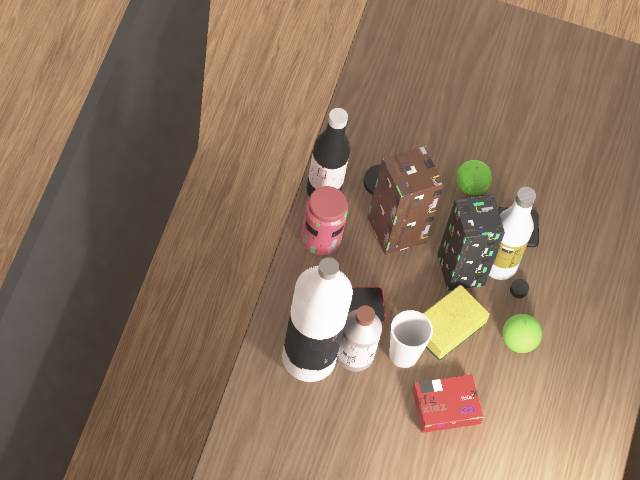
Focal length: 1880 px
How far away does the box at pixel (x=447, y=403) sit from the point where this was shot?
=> 9.9 feet
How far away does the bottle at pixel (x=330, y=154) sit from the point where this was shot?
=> 10.1 feet
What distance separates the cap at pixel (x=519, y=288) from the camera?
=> 10.3 feet
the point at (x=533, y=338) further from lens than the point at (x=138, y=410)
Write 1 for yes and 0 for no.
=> 0
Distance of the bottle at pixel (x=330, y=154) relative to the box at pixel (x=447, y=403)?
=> 1.5 feet
